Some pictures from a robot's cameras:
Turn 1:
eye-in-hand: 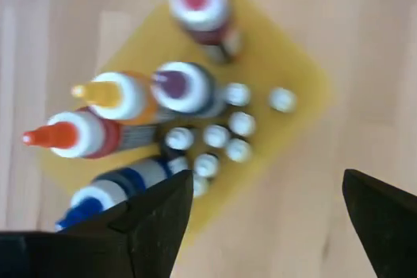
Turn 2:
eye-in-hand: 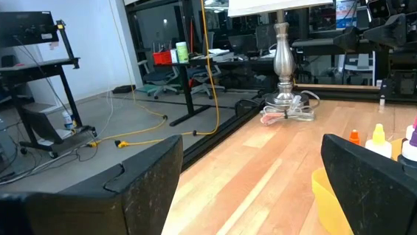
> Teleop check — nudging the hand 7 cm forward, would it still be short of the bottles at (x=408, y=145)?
yep
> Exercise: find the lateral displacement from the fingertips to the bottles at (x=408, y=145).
right by 19.2 cm
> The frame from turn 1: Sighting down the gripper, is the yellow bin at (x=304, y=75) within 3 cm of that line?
nope
